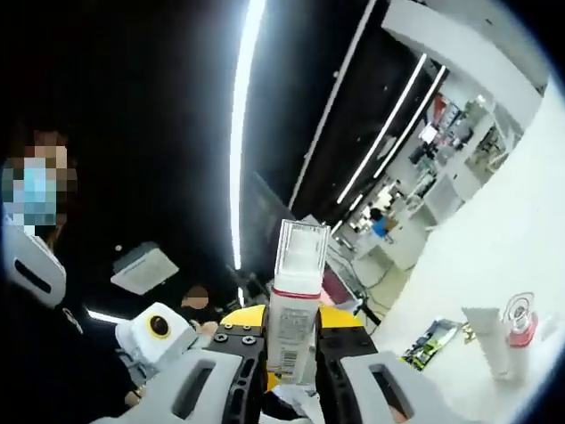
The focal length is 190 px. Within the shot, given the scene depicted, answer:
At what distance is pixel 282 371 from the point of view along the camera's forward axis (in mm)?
96

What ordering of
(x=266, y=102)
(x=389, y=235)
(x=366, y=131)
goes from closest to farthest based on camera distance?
(x=266, y=102), (x=389, y=235), (x=366, y=131)

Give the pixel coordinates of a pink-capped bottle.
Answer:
(518, 319)

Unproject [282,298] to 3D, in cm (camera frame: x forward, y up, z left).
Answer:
(9.9, -4.9, 0.1)

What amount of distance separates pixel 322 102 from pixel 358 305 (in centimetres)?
293.7

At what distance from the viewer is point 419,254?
90.89 inches

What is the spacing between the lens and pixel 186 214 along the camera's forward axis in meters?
2.553

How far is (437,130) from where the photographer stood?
3.387 metres

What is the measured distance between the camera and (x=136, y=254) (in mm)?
1951

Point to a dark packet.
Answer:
(430,341)

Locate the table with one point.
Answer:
(531, 265)

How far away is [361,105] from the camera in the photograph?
10.218ft

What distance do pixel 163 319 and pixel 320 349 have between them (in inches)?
6.93

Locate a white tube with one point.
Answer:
(488, 341)

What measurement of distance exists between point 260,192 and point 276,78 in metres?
1.936

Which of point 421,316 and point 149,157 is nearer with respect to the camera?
point 421,316

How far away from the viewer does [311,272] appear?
0.327ft

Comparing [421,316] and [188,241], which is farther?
[188,241]

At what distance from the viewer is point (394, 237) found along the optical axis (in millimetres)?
2578

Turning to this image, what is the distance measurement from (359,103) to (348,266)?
11.920 ft

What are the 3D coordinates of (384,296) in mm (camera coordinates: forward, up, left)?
(2604, -1406, -1705)
